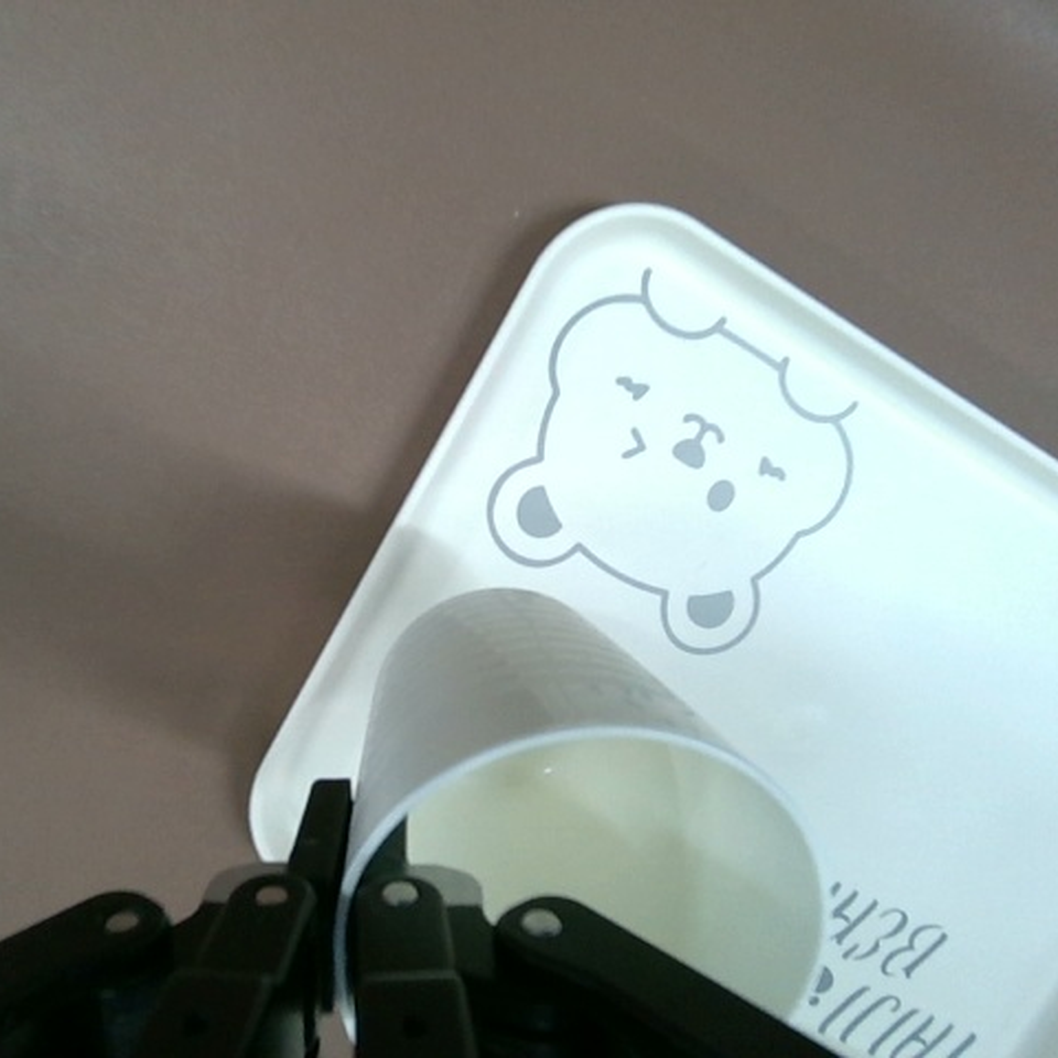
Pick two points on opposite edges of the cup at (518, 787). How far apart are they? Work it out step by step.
Actual size ≈ 7.0 cm
Edge pixels: (361, 769), (799, 820)
Size in the image = sqrt((799 - 361)^2 + (820 - 769)^2) = 441 px
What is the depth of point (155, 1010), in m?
0.088
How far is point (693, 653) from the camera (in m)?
0.259
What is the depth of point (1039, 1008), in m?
0.303
